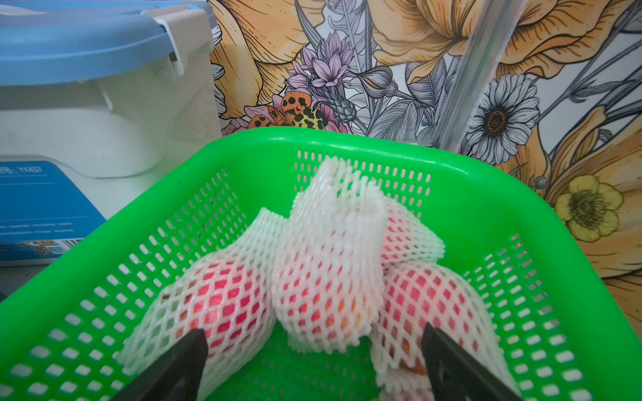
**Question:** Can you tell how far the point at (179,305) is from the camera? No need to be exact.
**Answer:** 13cm

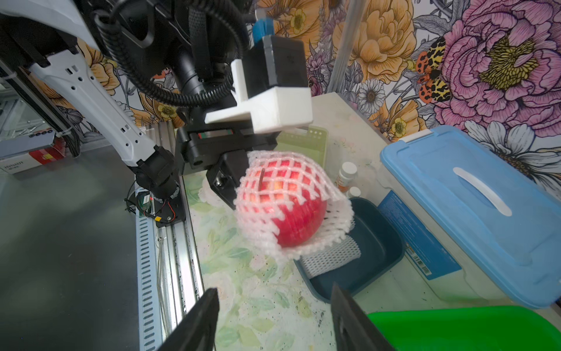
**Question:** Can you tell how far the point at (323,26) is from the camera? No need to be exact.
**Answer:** 71cm

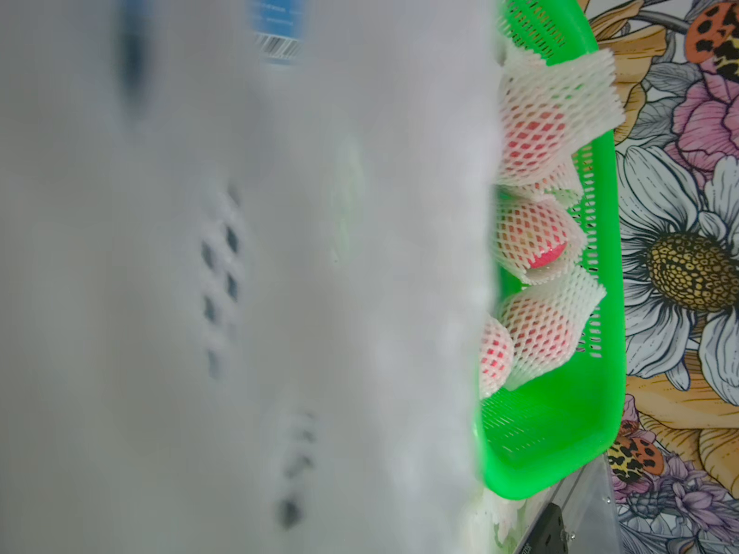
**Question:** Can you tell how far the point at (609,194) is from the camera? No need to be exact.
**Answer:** 34cm

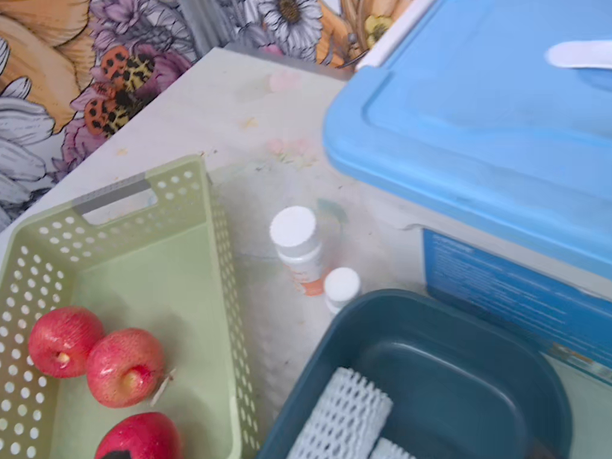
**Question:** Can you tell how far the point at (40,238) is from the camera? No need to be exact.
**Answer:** 44cm

